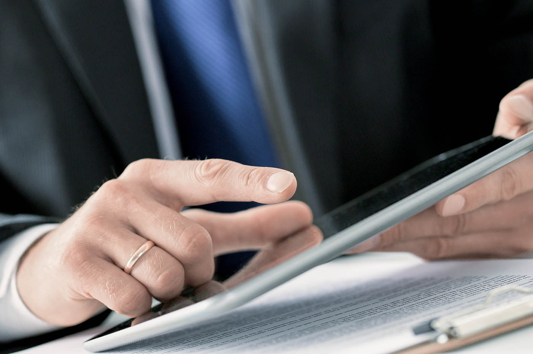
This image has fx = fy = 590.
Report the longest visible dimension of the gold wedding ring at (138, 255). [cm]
2.1cm
